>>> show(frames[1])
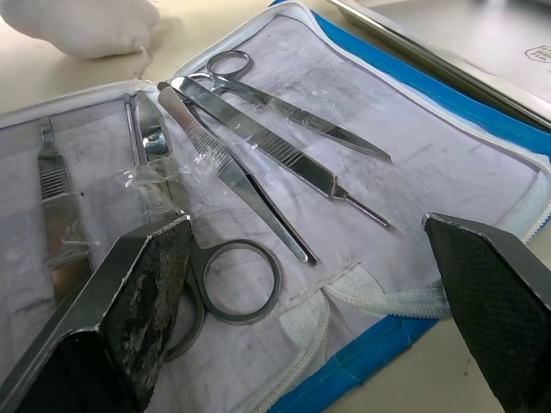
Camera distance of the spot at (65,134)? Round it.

Around 14 cm.

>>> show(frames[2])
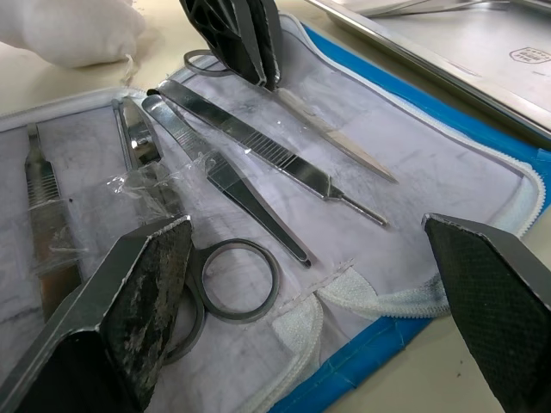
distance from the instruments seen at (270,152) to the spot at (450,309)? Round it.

Around 8 cm.

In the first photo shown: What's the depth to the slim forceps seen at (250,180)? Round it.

Around 12 cm.

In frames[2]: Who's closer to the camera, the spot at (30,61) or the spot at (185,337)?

The spot at (185,337).

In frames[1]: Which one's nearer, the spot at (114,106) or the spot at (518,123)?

The spot at (518,123).

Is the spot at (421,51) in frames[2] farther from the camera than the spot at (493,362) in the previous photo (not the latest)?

Yes.

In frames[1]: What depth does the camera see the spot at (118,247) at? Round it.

Around 7 cm.

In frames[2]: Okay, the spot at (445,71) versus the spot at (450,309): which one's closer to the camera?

The spot at (450,309).

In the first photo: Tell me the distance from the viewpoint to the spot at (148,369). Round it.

Around 7 cm.

